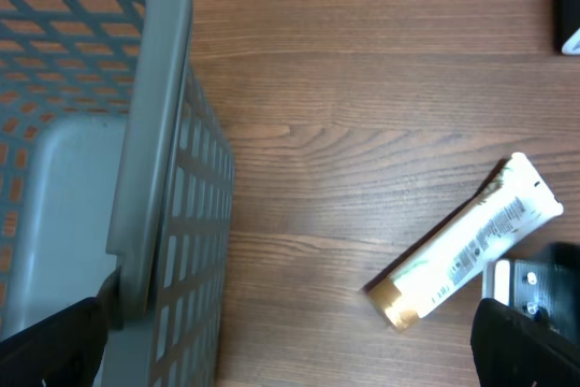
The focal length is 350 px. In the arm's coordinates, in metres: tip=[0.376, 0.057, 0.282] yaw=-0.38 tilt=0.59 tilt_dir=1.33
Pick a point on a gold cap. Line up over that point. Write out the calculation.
Gold cap: pixel (390, 301)
Going straight down, the gripper lands at: (306, 259)
Offset right in the picture: about 0.077 m
Offset up in the picture: about -0.035 m
Picture right, in the arm's axes = (cos(yaw), sin(yaw)) = (cos(-0.38), sin(-0.38)) = (0.929, -0.371)
Picture up, in the arm's axes = (-sin(yaw), cos(yaw)) = (0.371, 0.929)
Move = offset right * picture right + offset up * picture up = 0.077 * (0.929, -0.371) + (-0.035) * (0.371, 0.929) = (0.059, -0.061) m
Goal = tip + move = (0.376, 0.057) + (0.059, -0.061) = (0.435, -0.004) m
Distance to move = sqrt(0.059^2 + (-0.061)^2) = 0.085 m
Lined up before moving (within 0.02 m)? 0.085 >= 0.02, so no
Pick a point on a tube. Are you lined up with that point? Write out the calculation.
Tube: pixel (516, 204)
Going straight down, the gripper lands at: (306, 259)
Offset right in the picture: about 0.189 m
Offset up in the picture: about 0.054 m
Picture right, in the arm's axes = (cos(yaw), sin(yaw)) = (cos(-0.38), sin(-0.38)) = (0.929, -0.371)
Picture up, in the arm's axes = (-sin(yaw), cos(yaw)) = (0.371, 0.929)
Move = offset right * picture right + offset up * picture up = 0.189 * (0.929, -0.371) + 0.054 * (0.371, 0.929) = (0.196, -0.020) m
Goal = tip + move = (0.376, 0.057) + (0.196, -0.020) = (0.572, 0.037) m
Distance to move = sqrt(0.196^2 + (-0.020)^2) = 0.197 m
Lined up (within 0.02 m)? 0.197 >= 0.02, so no
